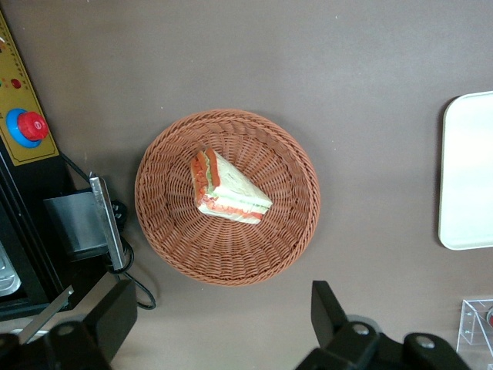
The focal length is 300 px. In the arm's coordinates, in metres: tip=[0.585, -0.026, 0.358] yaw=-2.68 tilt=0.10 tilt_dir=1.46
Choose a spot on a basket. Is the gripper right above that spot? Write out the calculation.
Basket: pixel (218, 250)
Spot straight below the gripper: (250, 170)
Offset right in the image ≈ -0.061 m
Offset up in the image ≈ -0.149 m
Image right, in the arm's axes = (cos(yaw), sin(yaw)) = (cos(-2.68), sin(-2.68)) = (-0.895, -0.445)
Image up, in the arm's axes = (-sin(yaw), cos(yaw)) = (0.445, -0.895)
Move = offset right × image right + offset up × image up = -0.061 × (-0.895, -0.445) + (-0.149) × (0.445, -0.895) = (-0.012, 0.161) m
Target = tip + move = (0.585, -0.026) + (-0.012, 0.161) = (0.573, 0.135) m
Length of the move = √((-0.012)² + 0.161²) = 0.161 m
Lined up (within 0.02 m)? 0.161 ≥ 0.02, so no
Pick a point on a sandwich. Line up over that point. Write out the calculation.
Sandwich: pixel (226, 194)
Spot straight below the gripper: (250, 170)
Offset right in the image ≈ -0.028 m
Offset up in the image ≈ -0.014 m
Image right, in the arm's axes = (cos(yaw), sin(yaw)) = (cos(-2.68), sin(-2.68)) = (-0.895, -0.445)
Image up, in the arm's axes = (-sin(yaw), cos(yaw)) = (0.445, -0.895)
Move = offset right × image right + offset up × image up = -0.028 × (-0.895, -0.445) + (-0.014) × (0.445, -0.895) = (0.019, 0.025) m
Target = tip + move = (0.585, -0.026) + (0.019, 0.025) = (0.604, -0.001) m
Length of the move = √(0.019² + 0.025²) = 0.031 m
Already lined up (within 0.02 m)? 0.031 ≥ 0.02, so no
